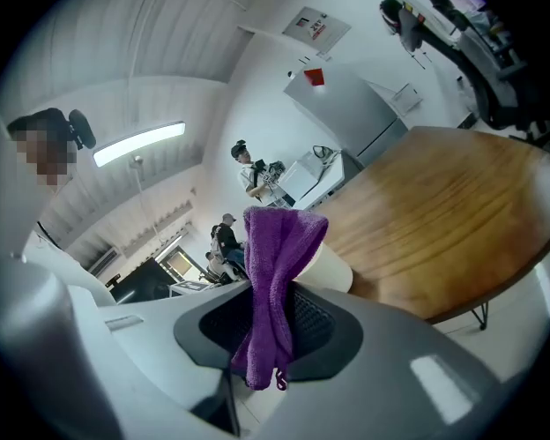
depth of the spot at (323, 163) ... 5 feet
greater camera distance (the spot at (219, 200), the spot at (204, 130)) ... the spot at (219, 200)
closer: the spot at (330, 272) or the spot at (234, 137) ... the spot at (330, 272)
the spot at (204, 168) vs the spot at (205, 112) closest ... the spot at (205, 112)
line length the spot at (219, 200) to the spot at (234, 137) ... 6 feet
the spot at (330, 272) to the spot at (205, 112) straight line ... 11 feet
